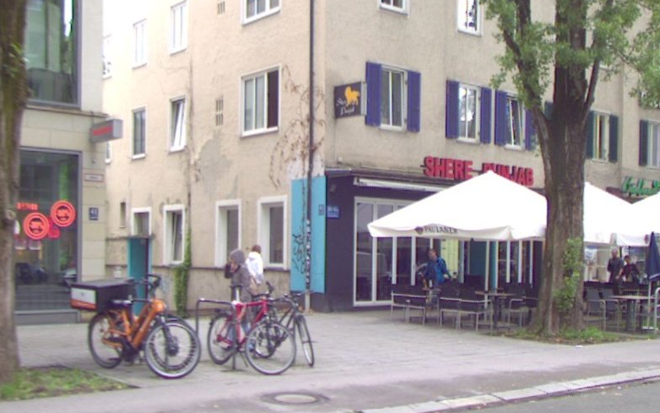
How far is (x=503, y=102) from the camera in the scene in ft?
86.3

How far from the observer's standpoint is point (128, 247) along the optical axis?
29.8 meters

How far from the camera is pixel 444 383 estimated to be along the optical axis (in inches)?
409

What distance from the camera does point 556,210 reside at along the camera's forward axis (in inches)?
670

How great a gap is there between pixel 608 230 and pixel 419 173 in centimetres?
530

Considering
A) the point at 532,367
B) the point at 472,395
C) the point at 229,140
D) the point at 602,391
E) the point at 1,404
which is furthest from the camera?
the point at 229,140

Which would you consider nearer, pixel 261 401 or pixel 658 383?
pixel 261 401

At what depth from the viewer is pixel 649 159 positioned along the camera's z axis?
3146 centimetres

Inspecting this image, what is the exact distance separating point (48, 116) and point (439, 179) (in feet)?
34.3

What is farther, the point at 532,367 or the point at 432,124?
the point at 432,124

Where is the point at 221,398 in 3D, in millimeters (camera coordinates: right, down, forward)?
(-1170, 1977, 8852)

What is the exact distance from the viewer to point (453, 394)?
9.71m

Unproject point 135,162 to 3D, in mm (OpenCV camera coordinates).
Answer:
(-6930, -1492, 29779)

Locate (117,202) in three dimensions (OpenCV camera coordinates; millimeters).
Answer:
(-7826, -139, 30730)

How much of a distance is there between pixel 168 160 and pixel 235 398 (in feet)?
65.1

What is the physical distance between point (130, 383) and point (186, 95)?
18382mm

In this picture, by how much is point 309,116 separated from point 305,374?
12171 millimetres

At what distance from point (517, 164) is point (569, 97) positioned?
9.90 m

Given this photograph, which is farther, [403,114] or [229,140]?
[229,140]

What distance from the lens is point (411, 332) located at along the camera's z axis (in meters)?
16.8

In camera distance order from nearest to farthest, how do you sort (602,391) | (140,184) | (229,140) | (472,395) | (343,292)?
(472,395) → (602,391) → (343,292) → (229,140) → (140,184)

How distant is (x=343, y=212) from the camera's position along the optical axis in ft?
71.3

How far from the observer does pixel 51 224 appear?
16.9 meters
